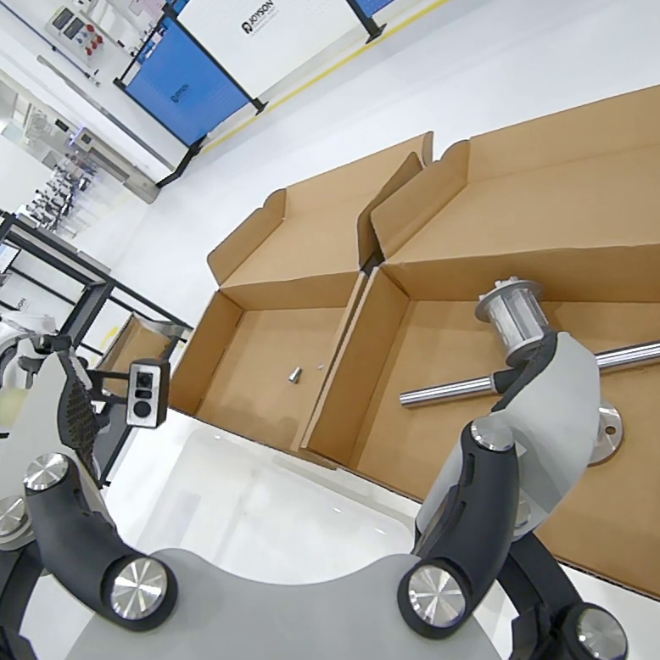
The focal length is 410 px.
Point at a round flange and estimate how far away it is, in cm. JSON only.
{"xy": [609, 438], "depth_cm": 28.4}
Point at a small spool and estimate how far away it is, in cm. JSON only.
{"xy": [511, 307], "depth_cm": 34.5}
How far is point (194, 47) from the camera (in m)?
3.38
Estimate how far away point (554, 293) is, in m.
0.36
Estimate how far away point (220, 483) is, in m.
0.54
